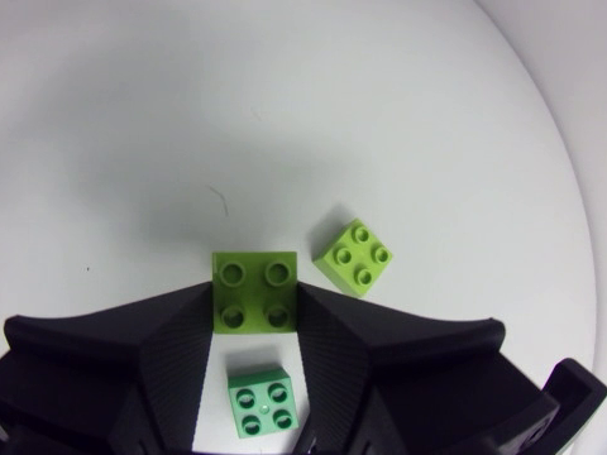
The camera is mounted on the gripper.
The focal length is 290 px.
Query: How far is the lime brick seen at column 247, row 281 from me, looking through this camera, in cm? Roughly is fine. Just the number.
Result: 10
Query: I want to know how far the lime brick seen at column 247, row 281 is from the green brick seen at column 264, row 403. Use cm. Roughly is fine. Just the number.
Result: 7
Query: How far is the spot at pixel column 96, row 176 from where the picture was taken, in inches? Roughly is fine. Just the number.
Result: 6
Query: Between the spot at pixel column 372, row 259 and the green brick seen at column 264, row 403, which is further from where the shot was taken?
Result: spot at pixel column 372, row 259
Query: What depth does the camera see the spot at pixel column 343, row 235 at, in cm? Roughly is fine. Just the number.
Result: 15
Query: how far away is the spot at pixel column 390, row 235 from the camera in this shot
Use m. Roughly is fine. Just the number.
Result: 0.18
